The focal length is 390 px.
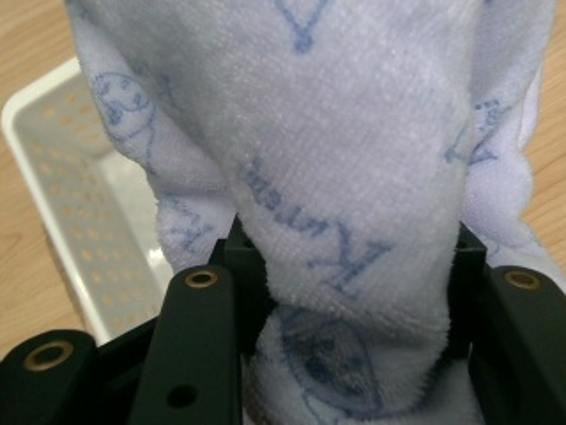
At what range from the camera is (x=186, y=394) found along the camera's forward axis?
52 mm

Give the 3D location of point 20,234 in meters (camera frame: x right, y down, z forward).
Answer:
(-0.207, 0.018, 0.310)

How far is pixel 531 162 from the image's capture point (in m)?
0.28

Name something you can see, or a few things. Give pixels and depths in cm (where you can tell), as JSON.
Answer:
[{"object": "basket", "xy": [71, 202], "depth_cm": 24.5}, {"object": "towel", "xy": [349, 177]}]

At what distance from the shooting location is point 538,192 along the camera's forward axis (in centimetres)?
27.5

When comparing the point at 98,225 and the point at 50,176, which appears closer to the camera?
the point at 50,176

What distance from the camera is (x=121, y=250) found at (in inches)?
10.75

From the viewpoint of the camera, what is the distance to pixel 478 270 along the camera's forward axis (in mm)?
77

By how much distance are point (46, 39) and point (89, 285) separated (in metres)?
0.23

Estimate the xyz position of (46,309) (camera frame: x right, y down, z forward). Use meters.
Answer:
(-0.182, 0.074, 0.302)

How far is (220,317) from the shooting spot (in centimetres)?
6.6

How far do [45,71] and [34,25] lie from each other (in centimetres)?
4.3

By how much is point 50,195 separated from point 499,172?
232 millimetres

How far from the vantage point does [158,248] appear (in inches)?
11.64

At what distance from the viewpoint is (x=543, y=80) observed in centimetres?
28.4

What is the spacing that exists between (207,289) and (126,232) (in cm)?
24.4

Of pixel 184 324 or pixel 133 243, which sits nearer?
pixel 184 324

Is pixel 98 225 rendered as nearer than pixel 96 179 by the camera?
Yes
